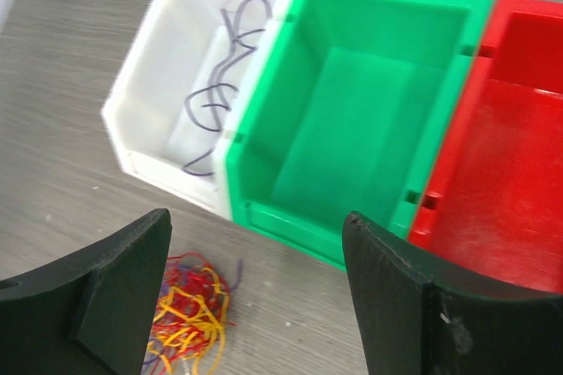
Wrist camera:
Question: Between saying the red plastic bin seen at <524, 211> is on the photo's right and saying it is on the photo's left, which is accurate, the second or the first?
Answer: The first

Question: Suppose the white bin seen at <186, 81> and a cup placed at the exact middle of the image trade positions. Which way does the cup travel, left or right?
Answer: Left

